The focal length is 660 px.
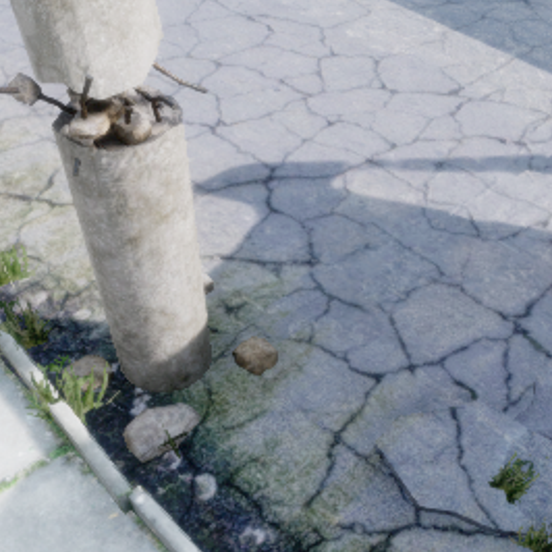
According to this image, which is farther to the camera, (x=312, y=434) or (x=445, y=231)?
(x=445, y=231)

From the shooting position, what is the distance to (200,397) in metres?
3.55

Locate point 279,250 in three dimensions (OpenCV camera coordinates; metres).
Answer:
(0.04, -0.14, 4.50)

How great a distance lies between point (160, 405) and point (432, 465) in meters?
1.45

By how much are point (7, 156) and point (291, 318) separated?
2.65 metres

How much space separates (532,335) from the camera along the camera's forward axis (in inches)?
153

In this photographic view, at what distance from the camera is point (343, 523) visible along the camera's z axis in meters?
2.96

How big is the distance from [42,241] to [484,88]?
13.6 feet

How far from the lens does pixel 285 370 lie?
369cm

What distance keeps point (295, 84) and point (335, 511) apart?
429cm

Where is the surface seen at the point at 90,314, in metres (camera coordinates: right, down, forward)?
(-1.07, 0.26, 4.04)

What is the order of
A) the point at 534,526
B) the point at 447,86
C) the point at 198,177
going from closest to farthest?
the point at 534,526
the point at 198,177
the point at 447,86

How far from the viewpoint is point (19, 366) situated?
140 inches

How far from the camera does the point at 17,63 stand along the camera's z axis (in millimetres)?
6441

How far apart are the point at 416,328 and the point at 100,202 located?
198 cm

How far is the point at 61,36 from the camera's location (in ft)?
8.20

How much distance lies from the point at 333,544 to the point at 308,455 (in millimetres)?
502

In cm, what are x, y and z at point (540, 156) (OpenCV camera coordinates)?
(217, -94, 542)

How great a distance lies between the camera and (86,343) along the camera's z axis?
3861mm

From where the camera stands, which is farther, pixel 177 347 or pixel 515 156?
pixel 515 156

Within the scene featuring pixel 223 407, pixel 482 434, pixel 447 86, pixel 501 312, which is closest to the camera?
pixel 482 434

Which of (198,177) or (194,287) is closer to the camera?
(194,287)

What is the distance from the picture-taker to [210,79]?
6.29m
